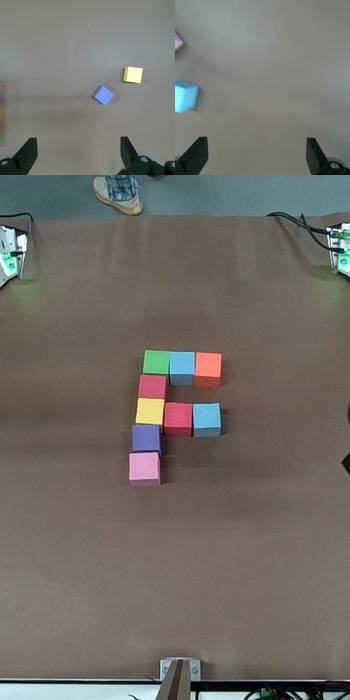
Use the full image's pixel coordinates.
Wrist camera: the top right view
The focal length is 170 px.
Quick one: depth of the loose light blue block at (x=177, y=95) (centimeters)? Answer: 39.6 centimeters
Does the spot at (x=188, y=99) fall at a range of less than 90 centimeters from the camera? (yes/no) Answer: yes
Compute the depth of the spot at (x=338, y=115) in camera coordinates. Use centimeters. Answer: 40.6 centimeters
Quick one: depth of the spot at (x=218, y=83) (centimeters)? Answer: 44.0 centimeters
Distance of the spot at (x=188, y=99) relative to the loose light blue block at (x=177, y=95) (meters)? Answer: 0.036 meters
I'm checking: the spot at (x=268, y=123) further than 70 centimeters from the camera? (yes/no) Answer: no
